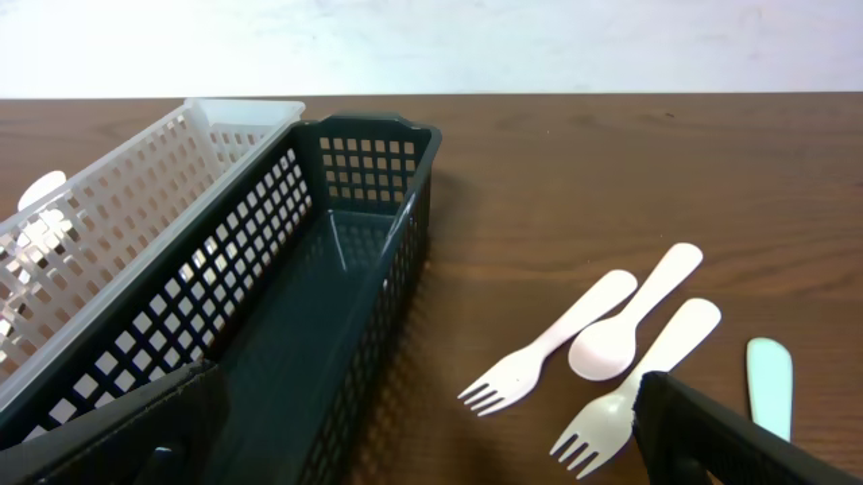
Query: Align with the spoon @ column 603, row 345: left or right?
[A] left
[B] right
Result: [B] right
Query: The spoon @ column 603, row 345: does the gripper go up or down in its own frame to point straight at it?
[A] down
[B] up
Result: [A] down
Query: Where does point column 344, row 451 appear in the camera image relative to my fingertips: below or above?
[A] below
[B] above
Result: [A] below
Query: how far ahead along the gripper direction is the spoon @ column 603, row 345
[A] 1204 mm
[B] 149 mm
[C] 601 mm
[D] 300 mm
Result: [B] 149 mm
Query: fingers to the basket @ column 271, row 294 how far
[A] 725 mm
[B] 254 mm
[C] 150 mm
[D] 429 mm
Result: [B] 254 mm
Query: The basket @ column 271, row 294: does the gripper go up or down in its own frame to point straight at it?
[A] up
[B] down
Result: [B] down
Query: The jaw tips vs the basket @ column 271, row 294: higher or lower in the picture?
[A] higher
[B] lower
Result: [B] lower
